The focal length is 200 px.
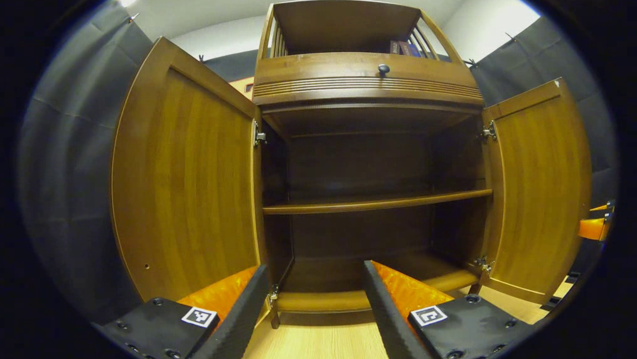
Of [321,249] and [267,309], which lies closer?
[267,309]

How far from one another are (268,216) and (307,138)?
0.398 m

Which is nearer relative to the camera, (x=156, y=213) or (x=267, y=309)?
(x=156, y=213)

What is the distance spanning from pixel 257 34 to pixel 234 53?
0.208 meters

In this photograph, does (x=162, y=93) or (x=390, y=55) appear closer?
(x=162, y=93)

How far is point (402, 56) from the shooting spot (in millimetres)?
365

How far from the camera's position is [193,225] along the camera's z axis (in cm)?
18.3

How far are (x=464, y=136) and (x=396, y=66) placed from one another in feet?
0.977

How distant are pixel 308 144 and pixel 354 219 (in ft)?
1.169

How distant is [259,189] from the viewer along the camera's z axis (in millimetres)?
363

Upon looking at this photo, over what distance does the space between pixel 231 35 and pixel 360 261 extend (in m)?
1.632

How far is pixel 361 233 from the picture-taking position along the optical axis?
720 millimetres

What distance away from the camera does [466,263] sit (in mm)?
437

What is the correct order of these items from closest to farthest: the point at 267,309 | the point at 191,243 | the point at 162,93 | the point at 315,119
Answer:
the point at 162,93
the point at 191,243
the point at 267,309
the point at 315,119

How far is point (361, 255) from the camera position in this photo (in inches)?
28.53

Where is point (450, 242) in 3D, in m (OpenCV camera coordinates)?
(0.462, 0.251, 0.559)

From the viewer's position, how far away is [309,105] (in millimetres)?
380

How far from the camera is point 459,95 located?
34.9cm

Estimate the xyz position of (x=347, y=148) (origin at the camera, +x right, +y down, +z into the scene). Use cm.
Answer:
(10.8, -12.7, 71.8)

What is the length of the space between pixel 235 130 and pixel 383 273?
285 mm

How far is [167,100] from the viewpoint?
0.454ft

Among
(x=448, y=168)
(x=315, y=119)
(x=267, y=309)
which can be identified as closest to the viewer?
(x=267, y=309)

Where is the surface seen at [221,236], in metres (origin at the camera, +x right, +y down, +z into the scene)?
(-0.128, 0.086, 0.235)
